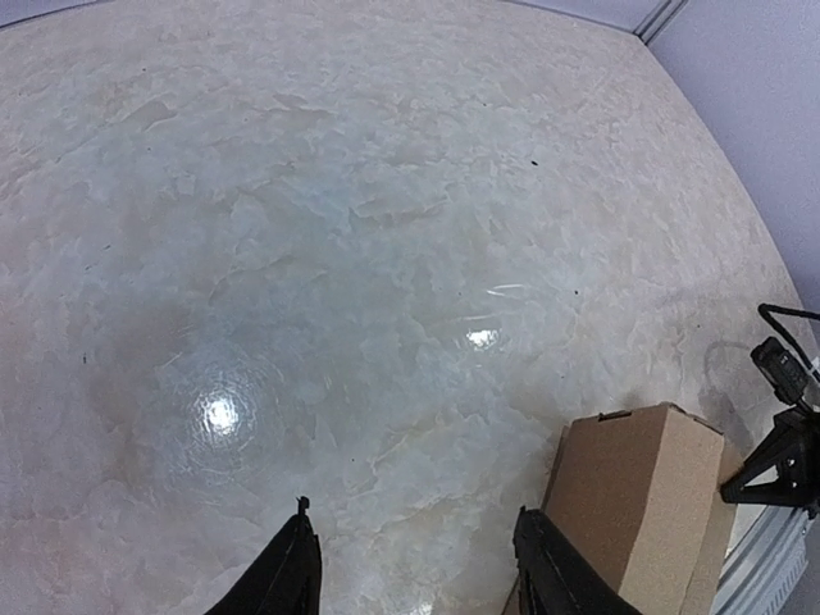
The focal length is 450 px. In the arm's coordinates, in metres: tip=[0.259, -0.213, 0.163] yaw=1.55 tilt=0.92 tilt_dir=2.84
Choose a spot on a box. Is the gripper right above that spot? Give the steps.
Box: at (633, 499)
Spot straight below the gripper: (322, 510)
Offset right in the image ≈ 0.147 m
Offset up in the image ≈ -0.003 m
Image right, in the arm's axes = (cos(yaw), sin(yaw)) = (cos(1.55), sin(1.55)) = (0.021, 1.000)
Image up, in the arm's axes = (-sin(yaw), cos(yaw)) = (-1.000, 0.021)
Move = offset right × image right + offset up × image up = 0.147 × (0.021, 1.000) + (-0.003) × (-1.000, 0.021) = (0.006, 0.147) m
Target = tip + move = (0.259, -0.213) + (0.006, 0.147) = (0.265, -0.066) m
Distance to move = √(0.006² + 0.147²) = 0.147 m
Lined up (within 0.02 m)? 0.147 ≥ 0.02, so no
